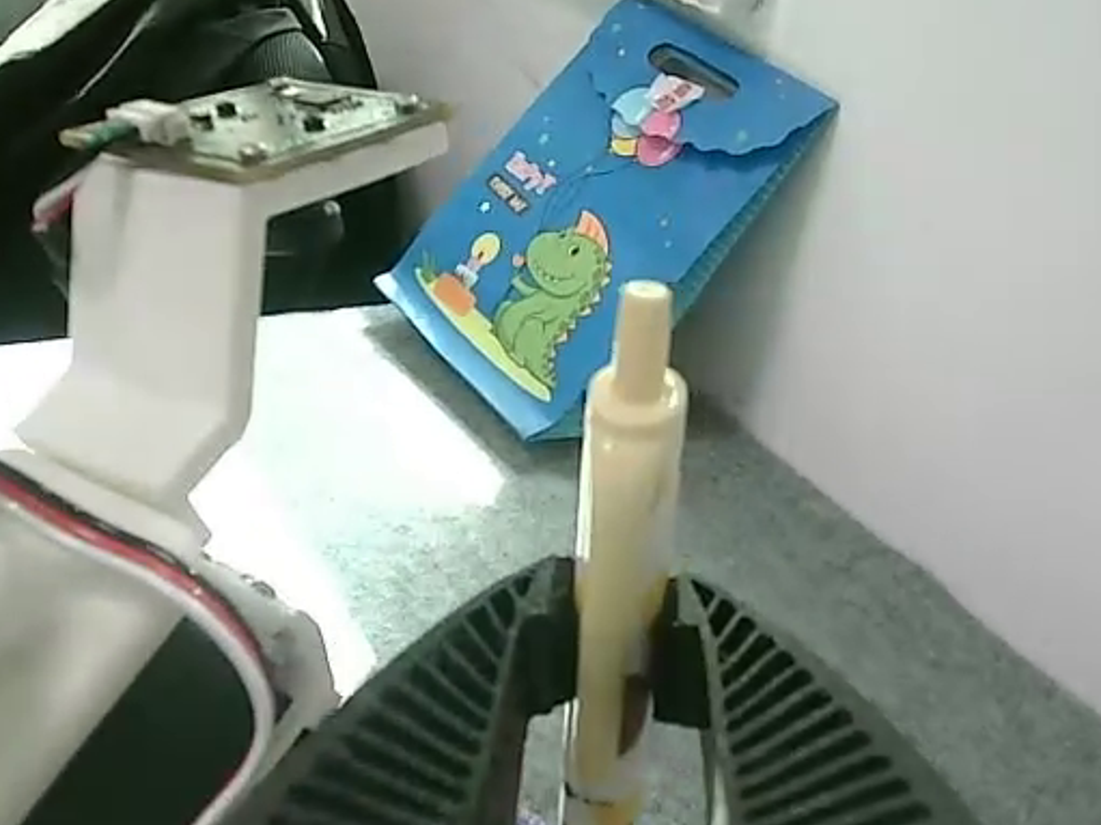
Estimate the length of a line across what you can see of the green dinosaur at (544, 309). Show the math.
Actual span ≈ 10.2 cm
Edges: (517, 361), (589, 224)
Apparent span = √((589 - 517)² + (361 - 224)²) = 155 px
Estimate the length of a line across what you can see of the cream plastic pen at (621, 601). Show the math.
Actual span ≈ 1.1 cm
Edges: (574, 597), (659, 605)
Apparent span = √((659 - 574)² + (605 - 597)²) = 85 px
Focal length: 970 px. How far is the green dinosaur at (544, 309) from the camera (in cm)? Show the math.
Distance = focal length · actual span / apparent span = 970 · 10.2 / 155 = 63.8 cm
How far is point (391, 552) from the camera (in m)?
0.469
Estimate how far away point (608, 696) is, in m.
0.124
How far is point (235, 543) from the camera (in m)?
0.453
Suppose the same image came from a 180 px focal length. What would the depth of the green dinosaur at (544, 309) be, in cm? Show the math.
Distance = focal length · actual span / apparent span = 180 · 10.2 / 155 = 11.8 cm
